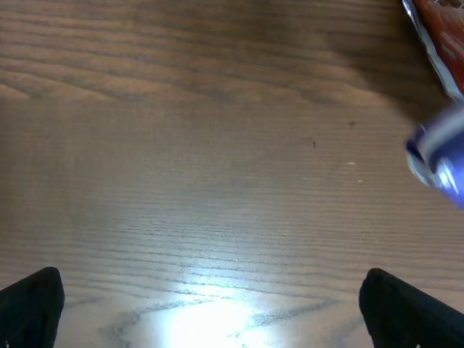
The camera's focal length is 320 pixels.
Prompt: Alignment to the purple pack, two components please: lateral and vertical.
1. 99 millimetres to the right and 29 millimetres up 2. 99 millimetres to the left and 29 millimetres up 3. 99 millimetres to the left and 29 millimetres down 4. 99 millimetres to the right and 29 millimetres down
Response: 1. 99 millimetres to the right and 29 millimetres up

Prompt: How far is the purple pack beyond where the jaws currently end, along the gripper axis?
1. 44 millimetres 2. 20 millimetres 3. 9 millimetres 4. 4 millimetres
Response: 1. 44 millimetres

